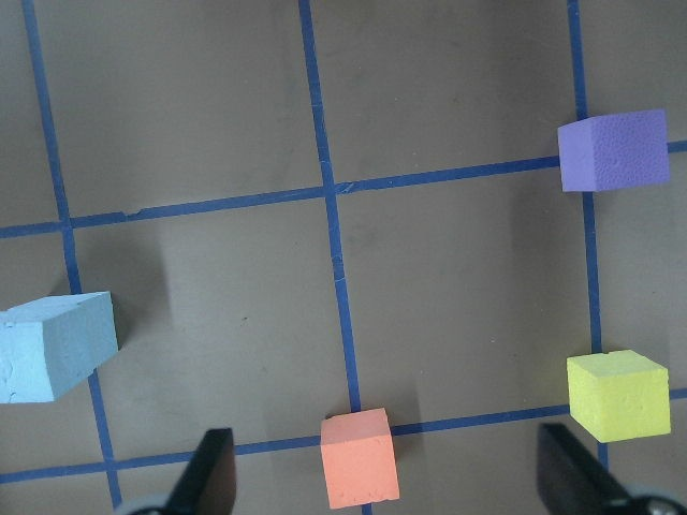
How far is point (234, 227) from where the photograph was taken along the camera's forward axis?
45.9 centimetres

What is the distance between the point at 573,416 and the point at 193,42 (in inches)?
19.29

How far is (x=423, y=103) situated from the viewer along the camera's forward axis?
0.448m

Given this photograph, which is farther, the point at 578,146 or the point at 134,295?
the point at 134,295

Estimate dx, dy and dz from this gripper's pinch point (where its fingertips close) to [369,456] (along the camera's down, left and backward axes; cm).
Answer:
(11.2, -0.9, -26.4)

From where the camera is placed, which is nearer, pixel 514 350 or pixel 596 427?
pixel 596 427

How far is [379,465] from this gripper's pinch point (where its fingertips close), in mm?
291

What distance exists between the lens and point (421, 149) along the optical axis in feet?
1.486

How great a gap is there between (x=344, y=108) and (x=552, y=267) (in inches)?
9.54

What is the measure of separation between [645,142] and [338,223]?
258 millimetres

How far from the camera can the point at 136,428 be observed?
1.577 feet

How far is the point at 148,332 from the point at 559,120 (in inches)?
16.78

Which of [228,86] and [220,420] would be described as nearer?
[228,86]

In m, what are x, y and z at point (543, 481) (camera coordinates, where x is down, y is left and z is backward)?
(0.063, -0.056, -0.140)

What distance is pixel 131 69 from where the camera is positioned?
442 millimetres

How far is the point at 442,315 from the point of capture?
0.472 metres

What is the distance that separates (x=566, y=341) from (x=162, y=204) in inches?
15.72

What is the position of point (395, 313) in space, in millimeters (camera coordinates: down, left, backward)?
(53, -47, -471)

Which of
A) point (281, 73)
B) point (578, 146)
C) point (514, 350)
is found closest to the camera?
point (578, 146)

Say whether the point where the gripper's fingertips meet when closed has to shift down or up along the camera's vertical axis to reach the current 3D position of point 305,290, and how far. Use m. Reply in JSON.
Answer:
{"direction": "up", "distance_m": 0.027}

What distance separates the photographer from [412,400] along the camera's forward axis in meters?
0.481

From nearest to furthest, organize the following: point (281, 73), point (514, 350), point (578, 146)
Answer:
1. point (578, 146)
2. point (281, 73)
3. point (514, 350)

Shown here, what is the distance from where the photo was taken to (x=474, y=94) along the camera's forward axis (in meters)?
0.448

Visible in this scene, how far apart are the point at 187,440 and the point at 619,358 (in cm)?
41.3

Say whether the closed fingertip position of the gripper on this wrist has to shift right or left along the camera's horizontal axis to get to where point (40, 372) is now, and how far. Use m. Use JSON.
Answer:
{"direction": "left", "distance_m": 0.232}

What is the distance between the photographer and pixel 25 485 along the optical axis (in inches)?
19.14

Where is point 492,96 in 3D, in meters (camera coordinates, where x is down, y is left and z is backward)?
(-0.145, -0.131, -0.448)
